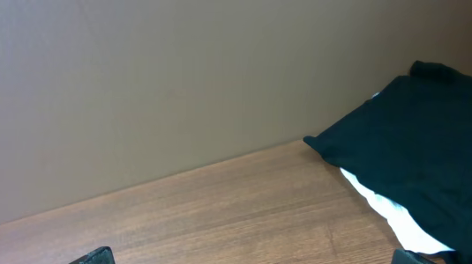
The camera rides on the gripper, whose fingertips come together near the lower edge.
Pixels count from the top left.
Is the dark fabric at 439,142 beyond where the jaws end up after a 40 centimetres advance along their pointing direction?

Nope.

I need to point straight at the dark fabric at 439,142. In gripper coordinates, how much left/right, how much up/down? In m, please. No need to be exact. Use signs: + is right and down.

[0.24, 0.07]

